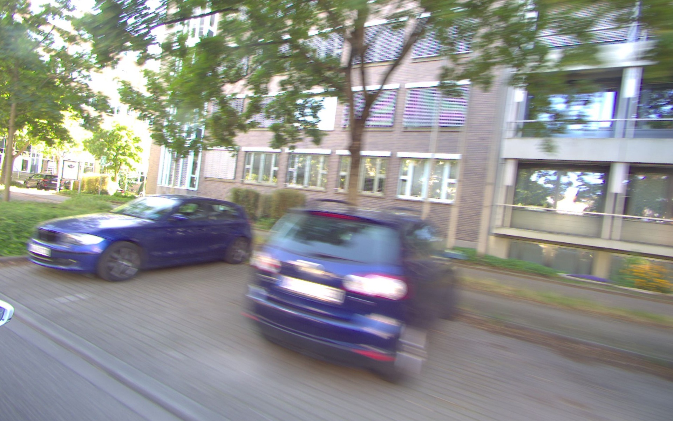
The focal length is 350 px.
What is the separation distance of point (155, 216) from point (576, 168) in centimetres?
1625

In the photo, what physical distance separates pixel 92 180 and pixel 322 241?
95.8ft

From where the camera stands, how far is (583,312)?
6.56 metres

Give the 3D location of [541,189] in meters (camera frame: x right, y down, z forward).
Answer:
(9.13, -1.30, 15.55)

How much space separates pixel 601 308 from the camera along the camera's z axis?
6.89 meters

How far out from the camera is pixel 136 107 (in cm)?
1213

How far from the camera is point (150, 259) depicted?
19.0 feet

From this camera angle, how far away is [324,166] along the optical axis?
68.1 feet

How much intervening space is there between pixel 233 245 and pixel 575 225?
14478 mm

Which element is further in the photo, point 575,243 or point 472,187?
point 472,187

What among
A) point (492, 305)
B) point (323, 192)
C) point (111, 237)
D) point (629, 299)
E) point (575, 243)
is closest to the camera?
point (111, 237)

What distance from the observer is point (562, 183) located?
49.8 ft

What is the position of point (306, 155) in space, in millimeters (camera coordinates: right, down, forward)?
(-1985, -3876, 21600)

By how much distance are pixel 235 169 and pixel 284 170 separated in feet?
14.0

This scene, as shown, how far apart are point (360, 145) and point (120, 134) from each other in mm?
35377

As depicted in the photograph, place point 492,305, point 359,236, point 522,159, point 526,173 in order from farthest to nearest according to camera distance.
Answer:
point 526,173 → point 522,159 → point 492,305 → point 359,236

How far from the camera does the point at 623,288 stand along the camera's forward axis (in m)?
9.76

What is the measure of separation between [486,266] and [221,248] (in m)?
8.26

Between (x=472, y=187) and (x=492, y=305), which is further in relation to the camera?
(x=472, y=187)

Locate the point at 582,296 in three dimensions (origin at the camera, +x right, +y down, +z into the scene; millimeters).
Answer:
(5245, 1576, 7412)

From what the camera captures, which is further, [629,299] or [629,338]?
[629,299]

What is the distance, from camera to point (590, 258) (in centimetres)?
1453

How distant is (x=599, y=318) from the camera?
6.24 m
